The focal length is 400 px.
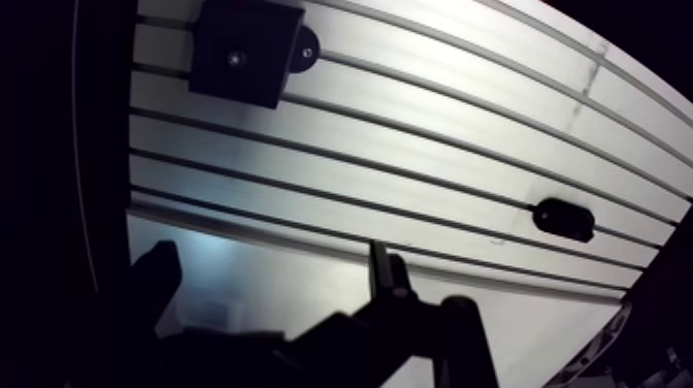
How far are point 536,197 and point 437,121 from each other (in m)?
0.170

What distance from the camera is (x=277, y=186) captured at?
43.1cm

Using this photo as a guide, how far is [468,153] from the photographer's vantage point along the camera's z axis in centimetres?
40.8

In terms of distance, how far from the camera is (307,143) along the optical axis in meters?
0.399

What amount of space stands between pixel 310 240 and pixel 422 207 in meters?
0.137

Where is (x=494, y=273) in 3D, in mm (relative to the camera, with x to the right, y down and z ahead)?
(211, 96, 515)

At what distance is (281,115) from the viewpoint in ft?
1.249

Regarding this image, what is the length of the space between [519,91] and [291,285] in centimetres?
35.7

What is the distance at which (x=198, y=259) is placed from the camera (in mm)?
471

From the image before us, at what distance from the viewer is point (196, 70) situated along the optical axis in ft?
0.924

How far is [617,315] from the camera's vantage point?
582 millimetres

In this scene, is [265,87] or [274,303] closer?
[265,87]

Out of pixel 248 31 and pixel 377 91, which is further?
pixel 377 91

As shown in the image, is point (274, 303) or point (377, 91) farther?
point (274, 303)

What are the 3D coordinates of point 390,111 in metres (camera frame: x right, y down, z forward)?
(0.047, -0.091, 0.380)

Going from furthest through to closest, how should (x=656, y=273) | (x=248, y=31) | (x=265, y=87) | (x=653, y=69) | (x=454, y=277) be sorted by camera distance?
(x=656, y=273), (x=454, y=277), (x=653, y=69), (x=265, y=87), (x=248, y=31)

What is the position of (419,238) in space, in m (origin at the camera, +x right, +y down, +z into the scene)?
(0.093, 0.041, 0.475)

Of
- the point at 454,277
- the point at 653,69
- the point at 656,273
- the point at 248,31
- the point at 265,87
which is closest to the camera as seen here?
the point at 248,31

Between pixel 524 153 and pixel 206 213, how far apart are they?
0.372 m

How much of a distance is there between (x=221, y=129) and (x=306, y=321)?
298 mm

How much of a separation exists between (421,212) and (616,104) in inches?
10.69

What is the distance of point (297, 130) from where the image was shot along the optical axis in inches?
15.38

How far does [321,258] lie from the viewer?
1.552 feet
